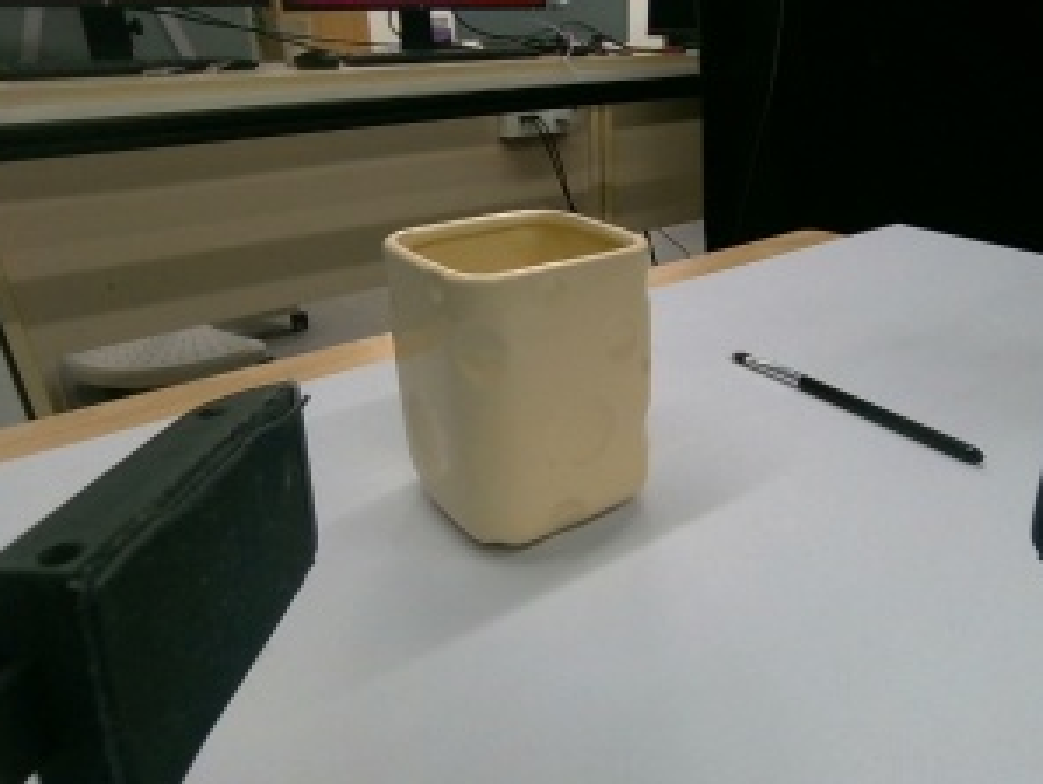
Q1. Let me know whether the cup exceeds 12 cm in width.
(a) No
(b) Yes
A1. (a) No

